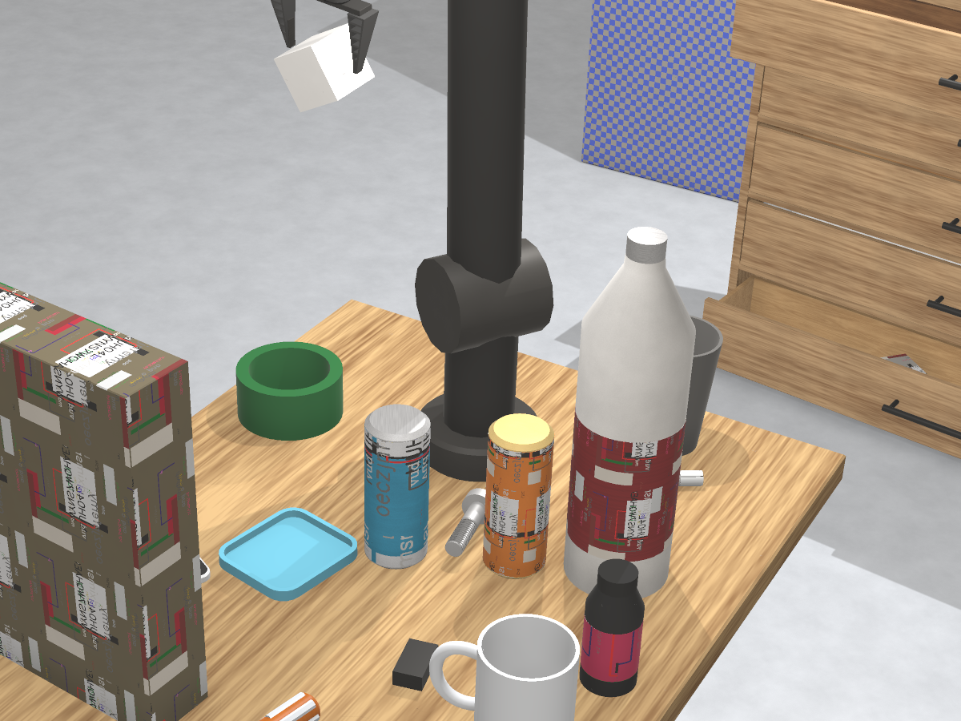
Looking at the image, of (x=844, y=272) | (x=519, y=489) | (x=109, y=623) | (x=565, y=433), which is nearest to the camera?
(x=109, y=623)

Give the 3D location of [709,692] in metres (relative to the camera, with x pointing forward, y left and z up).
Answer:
(2.239, -0.297, -0.430)

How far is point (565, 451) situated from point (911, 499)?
119.1cm

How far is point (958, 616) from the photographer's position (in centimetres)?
239.2

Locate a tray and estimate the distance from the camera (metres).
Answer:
(287, 553), 1.444 metres

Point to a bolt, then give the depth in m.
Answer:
(468, 521), 1.459 m

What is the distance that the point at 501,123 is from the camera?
140.2cm

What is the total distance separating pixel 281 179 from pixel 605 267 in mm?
730

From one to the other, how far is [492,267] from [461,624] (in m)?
0.303

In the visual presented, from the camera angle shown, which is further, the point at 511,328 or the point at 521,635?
the point at 511,328

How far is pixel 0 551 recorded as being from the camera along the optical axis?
1264mm

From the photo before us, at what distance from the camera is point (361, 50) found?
5.430 ft

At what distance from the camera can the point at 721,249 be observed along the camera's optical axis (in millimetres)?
3329

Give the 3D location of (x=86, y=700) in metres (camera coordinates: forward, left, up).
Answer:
(1.282, 0.293, -0.252)

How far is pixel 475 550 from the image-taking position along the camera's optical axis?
1.462 m

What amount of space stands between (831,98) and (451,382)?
1.384 m

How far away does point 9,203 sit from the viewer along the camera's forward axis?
3.392 m

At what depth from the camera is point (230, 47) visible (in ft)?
13.640

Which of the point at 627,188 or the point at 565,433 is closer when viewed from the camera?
the point at 565,433
